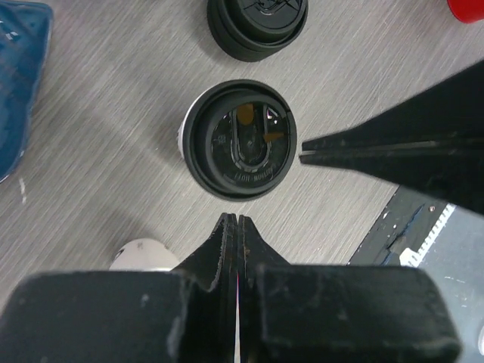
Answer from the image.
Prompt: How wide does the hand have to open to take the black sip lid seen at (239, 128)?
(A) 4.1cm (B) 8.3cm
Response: (B)

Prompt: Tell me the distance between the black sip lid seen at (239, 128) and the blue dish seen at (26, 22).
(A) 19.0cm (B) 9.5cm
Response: (A)

